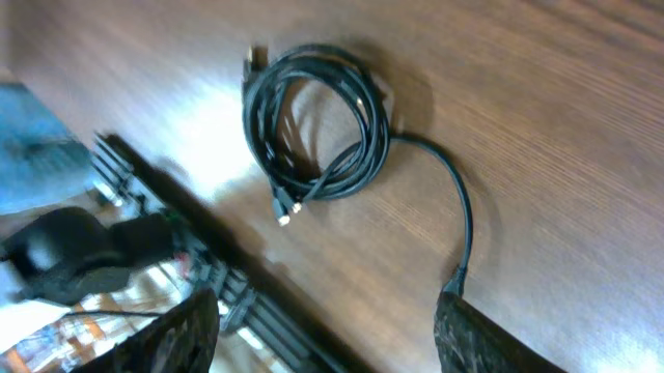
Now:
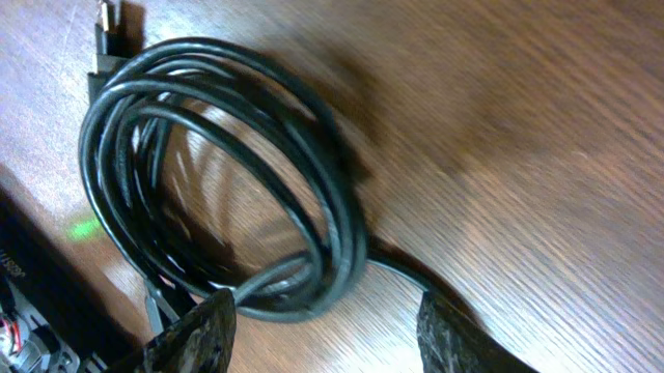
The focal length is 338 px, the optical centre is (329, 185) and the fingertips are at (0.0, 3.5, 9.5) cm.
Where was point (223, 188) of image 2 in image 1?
[312, 129]
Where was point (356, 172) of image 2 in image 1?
[380, 95]
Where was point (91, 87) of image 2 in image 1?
[243, 88]
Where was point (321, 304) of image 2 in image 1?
[368, 167]
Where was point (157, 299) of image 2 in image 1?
[280, 194]
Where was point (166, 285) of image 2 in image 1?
[285, 184]
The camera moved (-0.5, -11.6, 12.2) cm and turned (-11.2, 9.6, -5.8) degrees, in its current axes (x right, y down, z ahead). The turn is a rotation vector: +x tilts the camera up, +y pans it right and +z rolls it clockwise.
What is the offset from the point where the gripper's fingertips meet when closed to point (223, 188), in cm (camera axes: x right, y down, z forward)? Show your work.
Same point in image 1: (312, 129)
Lens distortion: small
With the camera's turn undone = (312, 129) rotated by (11.2, -9.6, 5.8) degrees = (261, 51)
Parallax in y = 51 − 188 = -137 px
Pixels from centre = 51 − 185 = -134 px
Depth = (focal length × move down − pixels from centre × move ahead) / parallax = (338 × (-11.6) − (-134) × 12.2) / (-137) = (-3920.8 − (-1634.8)) / (-137) = -2286 / (-137) = 16.7 cm
Right of the camera = (x − centre x) × depth / focal length = (223 − 329) × 16.7 / 338 = -5.2 cm
Down from the camera = (y − centre y) × depth / focal length = (188 − 185) × 16.7 / 338 = 0.1 cm
Offset = (right, down, depth) − fingertips = (-5.2, 0.1, 16.7) − (0.0, 3.5, 9.5) = (-5.2, -3.4, 7.2) cm
If I closed now, would that point be between the fingertips? no
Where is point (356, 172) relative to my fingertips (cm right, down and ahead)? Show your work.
Same point in image 1: (380, 95)
Lens distortion: small
With the camera's turn undone = (380, 95) rotated by (11.2, -9.6, 5.8) degrees = (337, 24)
Parallax in y = 24 − 172 = -148 px
Pixels from centre = 24 − 185 = -161 px
Depth = (focal length × move down − pixels from centre × move ahead) / parallax = (338 × (-11.6) − (-161) × 12.2) / (-148) = (-3920.8 − (-1964.2)) / (-148) = -1956.6 / (-148) = 13.2 cm
Right of the camera = (x − centre x) × depth / focal length = (356 − 329) × 13.2 / 338 = 1.1 cm
Down from the camera = (y − centre y) × depth / focal length = (172 − 185) × 13.2 / 338 = -0.5 cm
Offset = (right, down, depth) − fingertips = (1.1, -0.5, 13.2) − (0.0, 3.5, 9.5) = (1.1, -4.0, 3.7) cm
If I closed now, would that point be between the fingertips? no
